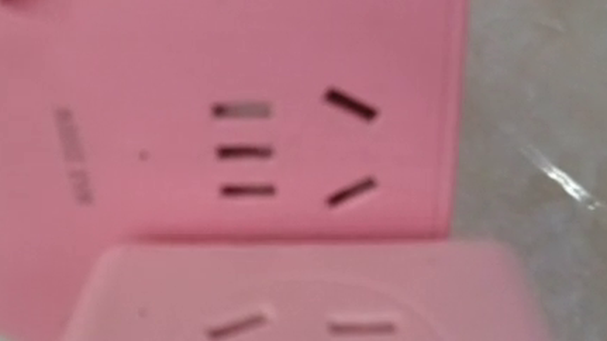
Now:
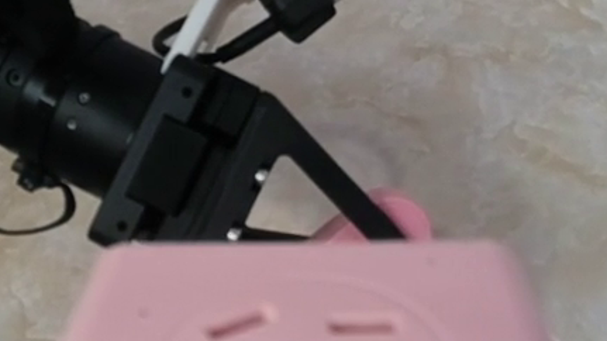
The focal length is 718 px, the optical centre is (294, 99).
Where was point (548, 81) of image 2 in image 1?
out of view
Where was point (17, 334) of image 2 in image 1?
out of view
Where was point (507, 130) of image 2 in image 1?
out of view
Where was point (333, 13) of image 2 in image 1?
moved
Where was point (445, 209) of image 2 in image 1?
[588, 116]
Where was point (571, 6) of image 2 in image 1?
out of view
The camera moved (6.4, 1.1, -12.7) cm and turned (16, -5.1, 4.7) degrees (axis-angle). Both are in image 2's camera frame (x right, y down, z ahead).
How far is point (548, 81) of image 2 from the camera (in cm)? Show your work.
In image 1: out of view, so can't triangulate
Depth: about 41.9 cm
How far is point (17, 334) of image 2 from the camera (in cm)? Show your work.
In image 1: out of view, so can't triangulate
Depth: about 39.9 cm
